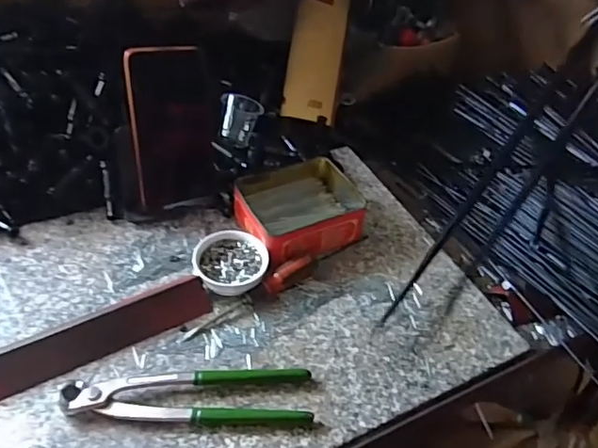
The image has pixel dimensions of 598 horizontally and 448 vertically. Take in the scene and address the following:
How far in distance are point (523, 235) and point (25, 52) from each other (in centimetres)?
59.4

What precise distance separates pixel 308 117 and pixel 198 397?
42.8 cm

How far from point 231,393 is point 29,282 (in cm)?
23.6

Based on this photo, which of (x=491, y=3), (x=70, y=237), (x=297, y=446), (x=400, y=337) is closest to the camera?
(x=297, y=446)

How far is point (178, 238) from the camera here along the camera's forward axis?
59.4 centimetres

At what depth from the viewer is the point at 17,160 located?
0.582 m

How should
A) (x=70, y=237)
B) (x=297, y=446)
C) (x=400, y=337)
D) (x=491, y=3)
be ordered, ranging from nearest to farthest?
(x=297, y=446), (x=400, y=337), (x=70, y=237), (x=491, y=3)

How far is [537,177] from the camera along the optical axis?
25.48 inches

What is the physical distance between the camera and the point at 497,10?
81.9 centimetres

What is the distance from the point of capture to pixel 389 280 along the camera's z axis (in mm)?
572

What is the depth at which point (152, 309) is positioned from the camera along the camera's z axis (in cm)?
52.5

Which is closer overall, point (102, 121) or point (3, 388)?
point (3, 388)

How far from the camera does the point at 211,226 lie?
61.4cm

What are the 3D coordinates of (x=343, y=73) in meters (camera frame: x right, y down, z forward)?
(0.069, -0.234, 0.841)

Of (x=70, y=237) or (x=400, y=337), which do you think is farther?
(x=70, y=237)

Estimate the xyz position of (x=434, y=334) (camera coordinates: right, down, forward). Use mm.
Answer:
(133, 109, 527)

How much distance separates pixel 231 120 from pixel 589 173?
0.424m

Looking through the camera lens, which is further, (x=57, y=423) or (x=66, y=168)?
(x=66, y=168)

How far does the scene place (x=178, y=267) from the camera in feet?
1.842

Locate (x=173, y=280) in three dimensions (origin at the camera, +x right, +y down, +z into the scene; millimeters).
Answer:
(-127, 57, 552)

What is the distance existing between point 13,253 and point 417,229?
43.9cm

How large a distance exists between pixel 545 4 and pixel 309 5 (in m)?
0.345

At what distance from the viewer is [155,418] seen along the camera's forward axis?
442mm
